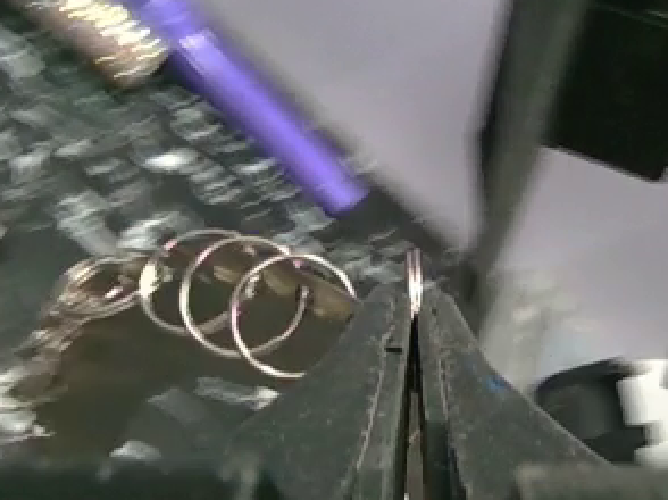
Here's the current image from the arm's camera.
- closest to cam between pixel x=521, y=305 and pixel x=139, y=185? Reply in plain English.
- Out of pixel x=521, y=305 and pixel x=139, y=185, closest to the camera is pixel x=139, y=185.
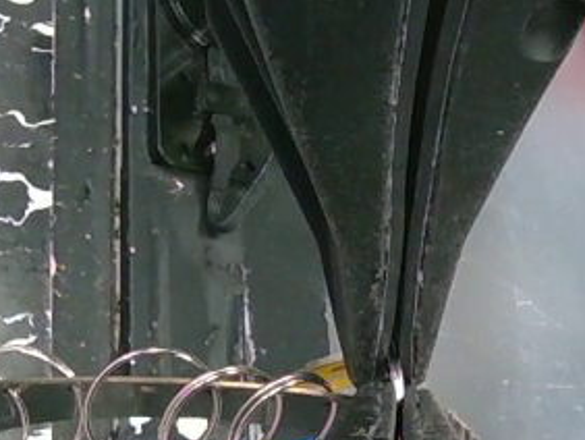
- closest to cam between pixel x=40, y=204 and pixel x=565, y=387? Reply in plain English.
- Out of pixel x=40, y=204 and pixel x=565, y=387, closest to the camera is pixel x=40, y=204.
